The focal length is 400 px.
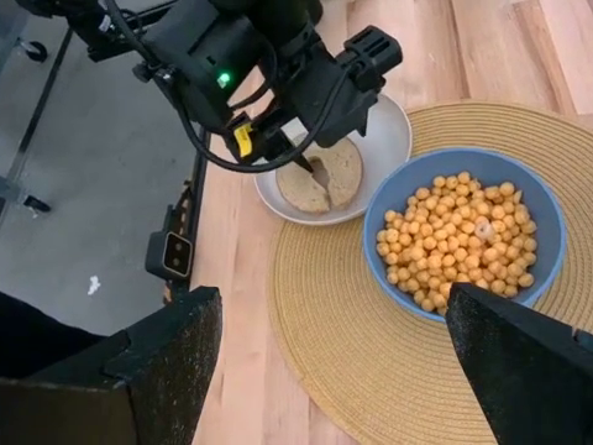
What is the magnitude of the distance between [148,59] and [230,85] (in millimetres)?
60

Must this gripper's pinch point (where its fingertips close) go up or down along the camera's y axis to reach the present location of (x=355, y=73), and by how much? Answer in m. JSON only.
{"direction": "up", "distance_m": 0.138}

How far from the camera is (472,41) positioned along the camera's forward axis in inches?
18.71

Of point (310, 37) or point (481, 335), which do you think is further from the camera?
point (310, 37)

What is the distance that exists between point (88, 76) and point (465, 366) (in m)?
2.692

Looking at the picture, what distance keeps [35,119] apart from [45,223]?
78.6 cm

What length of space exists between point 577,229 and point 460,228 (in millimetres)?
114

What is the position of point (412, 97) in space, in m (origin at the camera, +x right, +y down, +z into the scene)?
(0.137, -0.149, 0.472)

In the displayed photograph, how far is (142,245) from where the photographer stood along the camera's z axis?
1654mm

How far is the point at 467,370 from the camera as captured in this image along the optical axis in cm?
10.0

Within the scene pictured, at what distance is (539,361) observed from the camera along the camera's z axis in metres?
0.073

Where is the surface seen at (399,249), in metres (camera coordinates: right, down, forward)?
(0.091, 0.023, 0.351)

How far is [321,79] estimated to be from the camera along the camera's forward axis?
1.047ft

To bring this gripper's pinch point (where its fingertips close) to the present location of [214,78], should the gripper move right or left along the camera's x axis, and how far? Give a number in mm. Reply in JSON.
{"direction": "left", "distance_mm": 66}

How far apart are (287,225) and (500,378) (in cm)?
37.7

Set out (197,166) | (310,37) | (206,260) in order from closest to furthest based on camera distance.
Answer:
(310,37) → (206,260) → (197,166)

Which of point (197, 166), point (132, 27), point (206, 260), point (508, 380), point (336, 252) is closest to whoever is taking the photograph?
point (508, 380)

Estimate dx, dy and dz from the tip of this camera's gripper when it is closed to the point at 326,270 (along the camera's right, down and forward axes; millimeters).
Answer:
(20, 31, 311)

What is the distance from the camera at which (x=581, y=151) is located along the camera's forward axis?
37.9cm

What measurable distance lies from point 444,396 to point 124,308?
4.833 feet

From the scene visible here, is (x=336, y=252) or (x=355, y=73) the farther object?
(x=336, y=252)

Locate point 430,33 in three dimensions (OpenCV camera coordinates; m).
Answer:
(0.169, -0.238, 0.501)

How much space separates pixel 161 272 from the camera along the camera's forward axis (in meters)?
0.435

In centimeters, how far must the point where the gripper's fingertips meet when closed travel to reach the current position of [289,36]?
25.5

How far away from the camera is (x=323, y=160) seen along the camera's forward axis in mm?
442

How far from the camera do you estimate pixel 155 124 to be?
1944 mm

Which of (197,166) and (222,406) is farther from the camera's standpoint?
(197,166)
